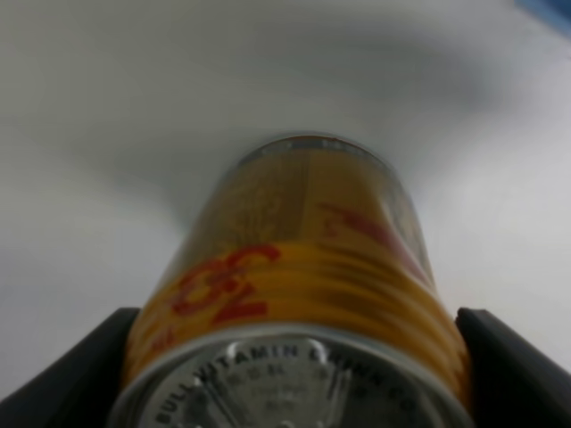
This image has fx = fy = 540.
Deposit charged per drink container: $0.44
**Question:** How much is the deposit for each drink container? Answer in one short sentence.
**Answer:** The deposit is $0.44 per container.

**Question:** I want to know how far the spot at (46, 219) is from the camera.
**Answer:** 17.6cm.

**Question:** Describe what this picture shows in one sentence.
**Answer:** A golden-orange drink can with red markings sits between two dark gripper fingers, above a blurry pale grey surface.

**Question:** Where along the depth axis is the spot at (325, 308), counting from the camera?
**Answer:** 8.1cm.

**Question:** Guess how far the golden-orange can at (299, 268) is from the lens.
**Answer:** 8.8cm.

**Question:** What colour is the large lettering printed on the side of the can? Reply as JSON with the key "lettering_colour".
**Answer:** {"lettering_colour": "red"}

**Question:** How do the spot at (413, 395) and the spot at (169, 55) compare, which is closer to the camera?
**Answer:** The spot at (413, 395).

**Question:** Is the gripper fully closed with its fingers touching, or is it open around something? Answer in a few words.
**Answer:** Open around something

